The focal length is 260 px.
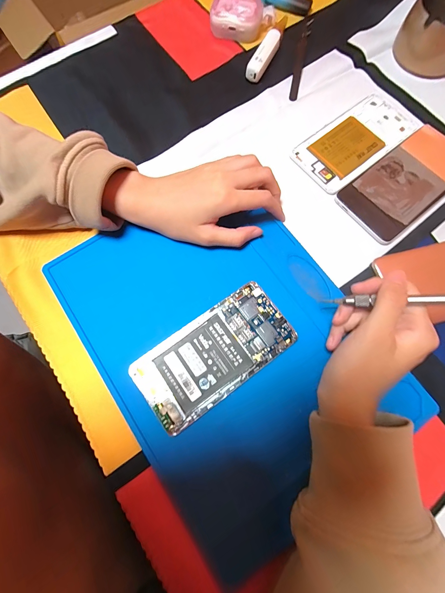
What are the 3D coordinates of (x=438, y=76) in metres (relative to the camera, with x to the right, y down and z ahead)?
(0.275, -0.279, 0.337)

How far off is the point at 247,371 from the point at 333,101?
0.333 m

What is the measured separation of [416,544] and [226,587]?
0.141 meters

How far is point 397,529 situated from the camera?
16.0 cm

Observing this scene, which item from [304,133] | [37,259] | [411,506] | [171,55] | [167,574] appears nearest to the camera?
[411,506]

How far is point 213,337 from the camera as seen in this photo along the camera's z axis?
0.244 meters

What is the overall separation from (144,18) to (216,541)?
0.604m

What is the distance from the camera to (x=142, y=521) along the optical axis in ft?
0.702

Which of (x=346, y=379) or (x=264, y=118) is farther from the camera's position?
(x=264, y=118)

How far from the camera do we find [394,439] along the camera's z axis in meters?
0.172

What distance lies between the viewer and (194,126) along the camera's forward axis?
1.010 ft

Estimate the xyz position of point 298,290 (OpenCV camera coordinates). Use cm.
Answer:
(7.6, -0.6, 26.4)

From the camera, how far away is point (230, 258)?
0.273m

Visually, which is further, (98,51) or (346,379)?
(98,51)

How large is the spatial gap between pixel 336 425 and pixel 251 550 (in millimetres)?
122

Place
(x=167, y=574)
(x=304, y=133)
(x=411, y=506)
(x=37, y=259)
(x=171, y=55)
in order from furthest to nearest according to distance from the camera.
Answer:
1. (x=171, y=55)
2. (x=304, y=133)
3. (x=37, y=259)
4. (x=167, y=574)
5. (x=411, y=506)

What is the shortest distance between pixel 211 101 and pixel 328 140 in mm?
147

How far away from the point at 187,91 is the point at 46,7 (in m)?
0.756

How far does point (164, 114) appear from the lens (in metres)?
0.315

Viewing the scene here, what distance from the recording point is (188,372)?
23.6 centimetres

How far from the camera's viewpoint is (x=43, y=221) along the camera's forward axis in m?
0.255

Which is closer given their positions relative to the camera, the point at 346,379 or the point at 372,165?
the point at 346,379

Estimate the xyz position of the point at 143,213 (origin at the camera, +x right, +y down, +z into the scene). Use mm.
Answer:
(-74, -78, 249)
